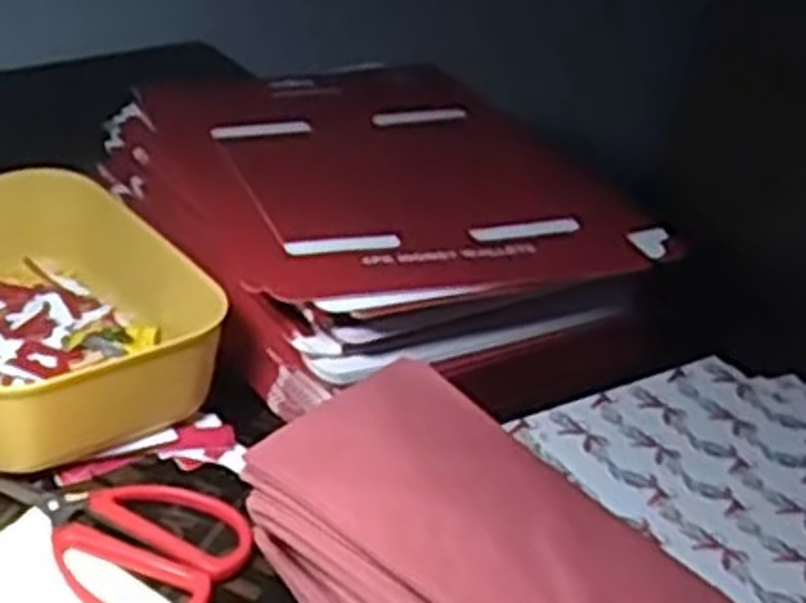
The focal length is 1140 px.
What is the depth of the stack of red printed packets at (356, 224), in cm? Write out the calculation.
Opposite edges: (169, 242), (670, 235)
Actual span ~ 28.4 cm
Apparent span = sqrt((670 - 169)**2 + (242 - 235)**2) = 501 px
Distance from the camera = focal length * actual span / apparent span = 1140 * 28.4 / 501 = 64.6 cm
